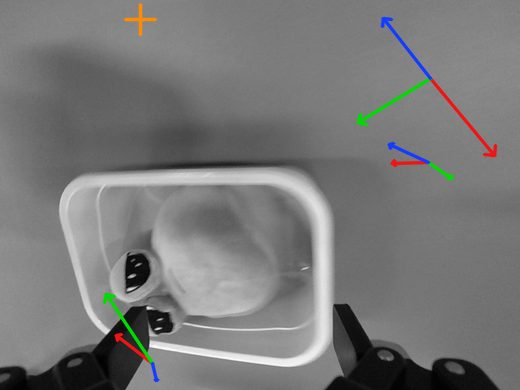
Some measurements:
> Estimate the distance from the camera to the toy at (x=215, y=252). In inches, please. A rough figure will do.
15
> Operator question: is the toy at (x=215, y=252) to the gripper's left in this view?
yes
